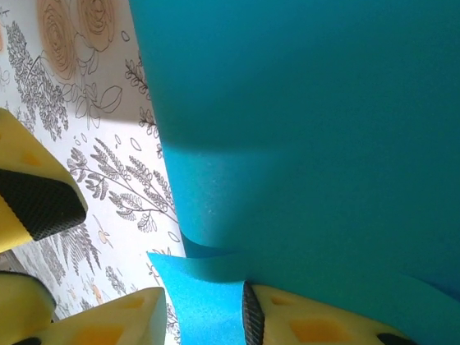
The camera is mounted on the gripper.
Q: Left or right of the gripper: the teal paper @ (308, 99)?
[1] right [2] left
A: [1] right
